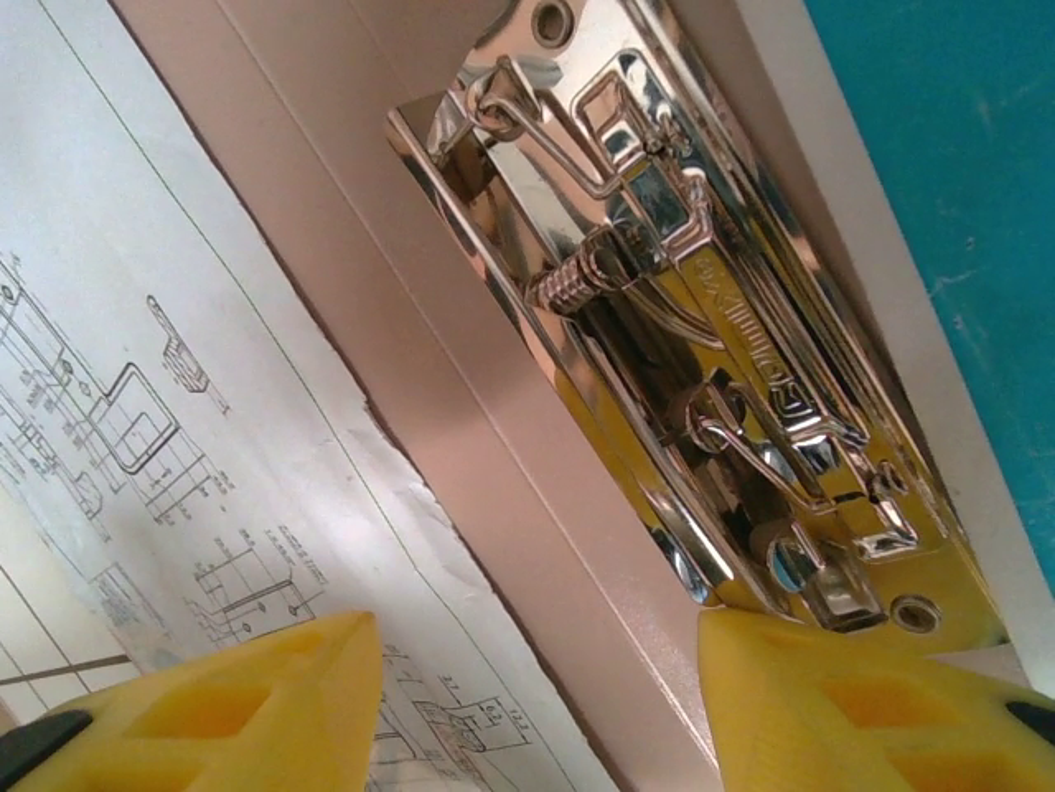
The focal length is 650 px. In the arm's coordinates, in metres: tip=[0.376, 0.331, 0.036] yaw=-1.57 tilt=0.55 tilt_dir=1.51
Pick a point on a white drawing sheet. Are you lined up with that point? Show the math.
White drawing sheet: at (195, 454)
Going straight down, the gripper lands at: (602, 566)
Error right in the image ~ -0.112 m
Error up in the image ~ -0.008 m (as if seen from straight overhead; perspective puts the point's pixel above the landing spot)
Image right, in the arm's axes = (cos(yaw), sin(yaw)) = (cos(-1.57), sin(-1.57)) = (0.001, -1.000)
Image up, in the arm's axes = (-sin(yaw), cos(yaw)) = (1.000, 0.001)
Move = error right * image right + error up * image up = -0.112 * (0.001, -1.000) + (-0.008) * (1.000, 0.001) = (-0.008, 0.112) m
New position = tip + move = (0.376, 0.331) + (-0.008, 0.112) = (0.368, 0.443) m
Distance to move = sqrt((-0.008)**2 + 0.112**2) = 0.112 m
Lined up (within 0.02 m)? 0.112 >= 0.02, so no
